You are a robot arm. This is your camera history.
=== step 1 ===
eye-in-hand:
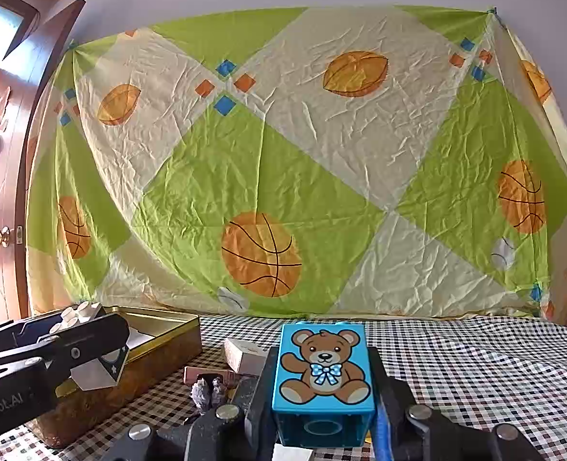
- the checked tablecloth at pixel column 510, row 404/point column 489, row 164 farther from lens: point column 489, row 164
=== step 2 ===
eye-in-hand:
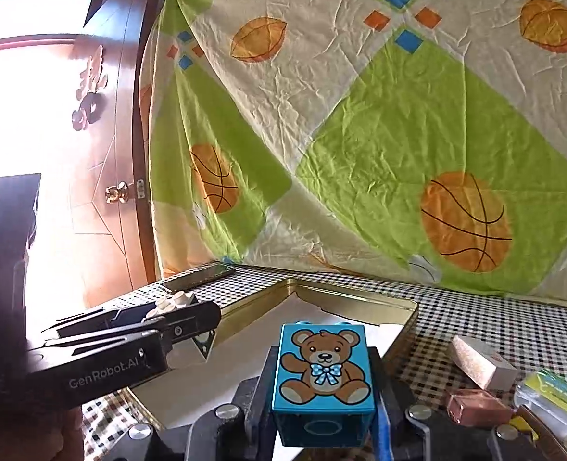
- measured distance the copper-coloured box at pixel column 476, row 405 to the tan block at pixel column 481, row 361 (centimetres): 8.1
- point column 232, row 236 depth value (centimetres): 63.4
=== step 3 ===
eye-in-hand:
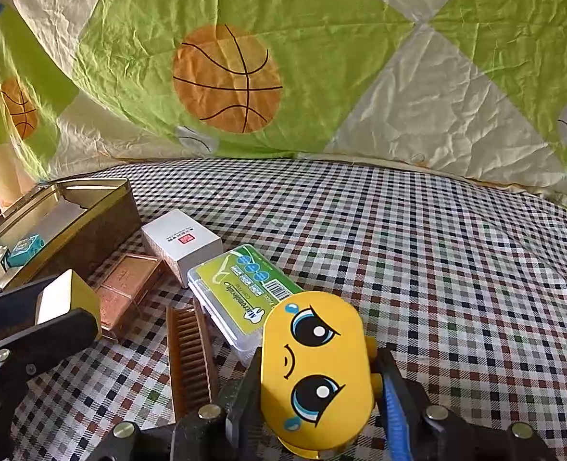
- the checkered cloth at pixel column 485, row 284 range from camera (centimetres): 19.2
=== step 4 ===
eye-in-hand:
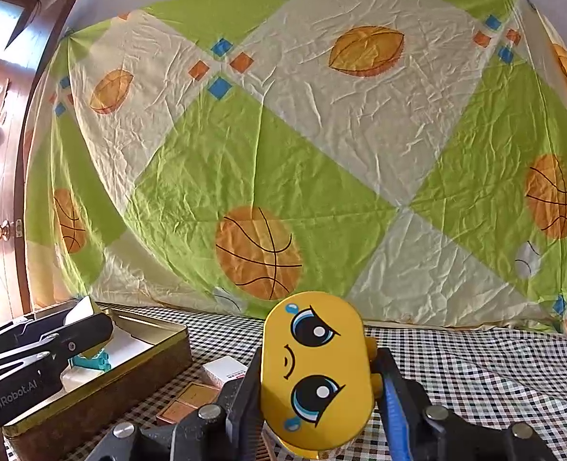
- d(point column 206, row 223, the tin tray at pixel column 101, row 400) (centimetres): 34.8
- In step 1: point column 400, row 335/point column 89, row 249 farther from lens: point column 89, row 249
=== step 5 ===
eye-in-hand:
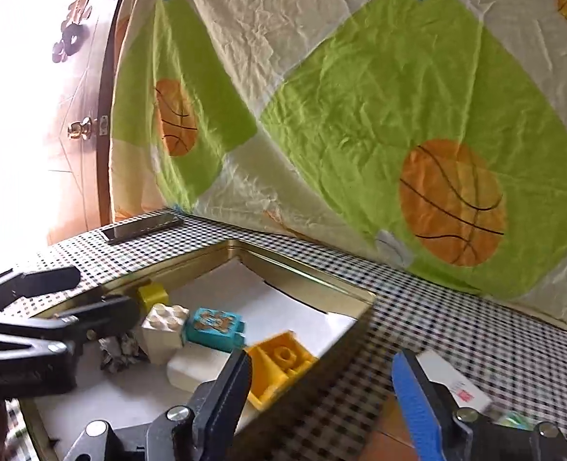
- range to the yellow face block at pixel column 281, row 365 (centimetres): 17.1
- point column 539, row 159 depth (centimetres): 25.4
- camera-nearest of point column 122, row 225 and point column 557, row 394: point column 557, row 394
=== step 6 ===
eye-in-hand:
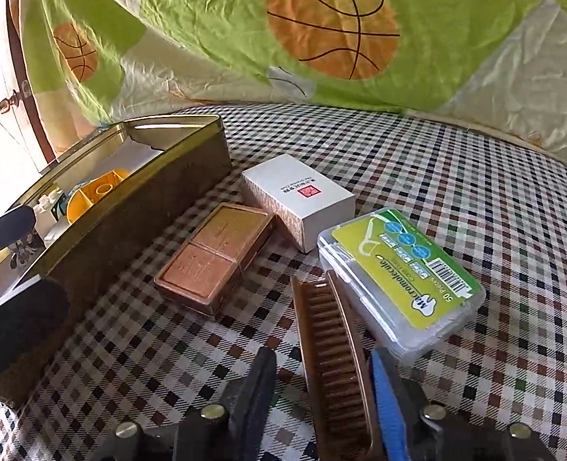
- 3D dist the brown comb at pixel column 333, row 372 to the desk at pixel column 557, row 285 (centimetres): 15.9
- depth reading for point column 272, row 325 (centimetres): 13.9
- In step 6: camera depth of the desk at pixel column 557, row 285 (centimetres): 12.6
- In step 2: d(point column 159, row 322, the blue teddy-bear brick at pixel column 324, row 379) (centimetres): 9.7
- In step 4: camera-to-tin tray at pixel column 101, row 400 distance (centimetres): 21.0
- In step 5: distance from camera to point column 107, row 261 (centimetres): 38.7
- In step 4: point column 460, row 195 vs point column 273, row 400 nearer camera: point column 273, row 400
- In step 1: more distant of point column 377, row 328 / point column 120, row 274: point column 120, row 274
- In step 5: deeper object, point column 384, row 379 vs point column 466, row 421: point column 384, row 379
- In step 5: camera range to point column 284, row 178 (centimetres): 46.9
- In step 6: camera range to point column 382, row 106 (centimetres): 33.6
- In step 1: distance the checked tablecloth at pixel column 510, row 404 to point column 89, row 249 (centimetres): 84.1
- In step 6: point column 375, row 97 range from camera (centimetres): 32.6
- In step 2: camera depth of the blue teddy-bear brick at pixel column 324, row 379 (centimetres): 8.3
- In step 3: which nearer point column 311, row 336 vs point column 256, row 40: point column 311, row 336
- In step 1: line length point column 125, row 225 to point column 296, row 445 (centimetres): 65.8
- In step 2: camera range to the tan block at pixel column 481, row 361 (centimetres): 20.6
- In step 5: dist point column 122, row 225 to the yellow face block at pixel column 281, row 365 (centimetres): 47.4
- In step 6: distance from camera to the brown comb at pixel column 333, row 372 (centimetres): 10.3
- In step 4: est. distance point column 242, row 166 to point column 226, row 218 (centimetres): 9.4
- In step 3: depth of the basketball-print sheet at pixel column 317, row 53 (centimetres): 30.9
